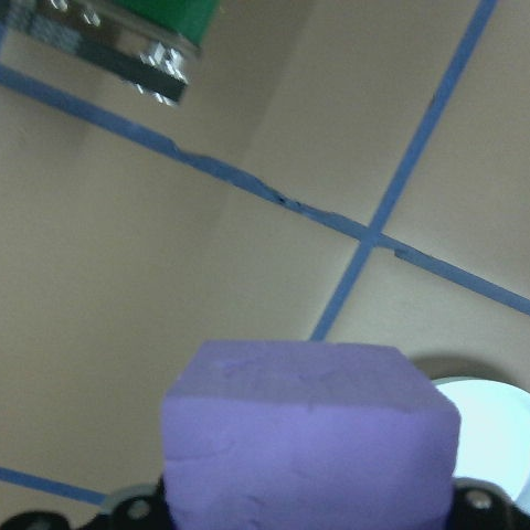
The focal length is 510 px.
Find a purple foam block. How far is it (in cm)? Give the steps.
Location: (288, 435)
Edge pixels: (163, 435), (457, 435)
Size in the image = 457 - 163 = 294 px
Real size ~ 6.0 cm
Depth = focal length * real size / size in the image = 510 * 6.0 / 294 = 10.4 cm
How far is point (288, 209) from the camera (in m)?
0.314
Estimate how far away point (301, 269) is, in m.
0.327
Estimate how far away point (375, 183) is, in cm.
31.8
